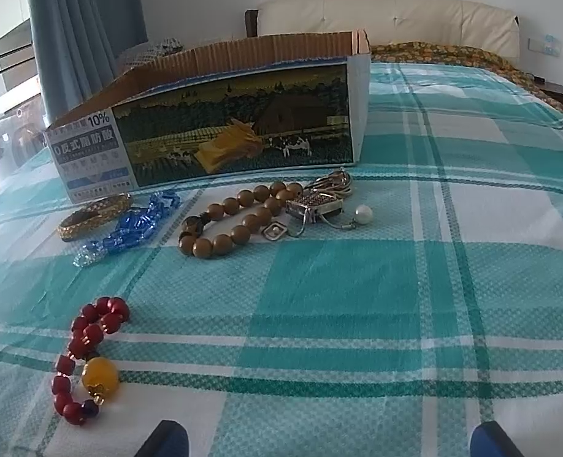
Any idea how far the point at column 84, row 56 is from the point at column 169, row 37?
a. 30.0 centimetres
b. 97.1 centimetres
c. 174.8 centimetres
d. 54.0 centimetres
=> b
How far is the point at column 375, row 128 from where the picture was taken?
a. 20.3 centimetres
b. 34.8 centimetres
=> b
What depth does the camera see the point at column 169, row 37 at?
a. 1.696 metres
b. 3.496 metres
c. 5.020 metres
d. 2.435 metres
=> d
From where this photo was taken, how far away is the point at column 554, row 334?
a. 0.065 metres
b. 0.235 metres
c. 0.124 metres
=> c
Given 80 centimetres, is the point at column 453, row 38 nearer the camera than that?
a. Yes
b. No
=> b
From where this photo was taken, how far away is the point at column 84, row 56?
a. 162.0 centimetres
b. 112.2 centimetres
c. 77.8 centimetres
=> a
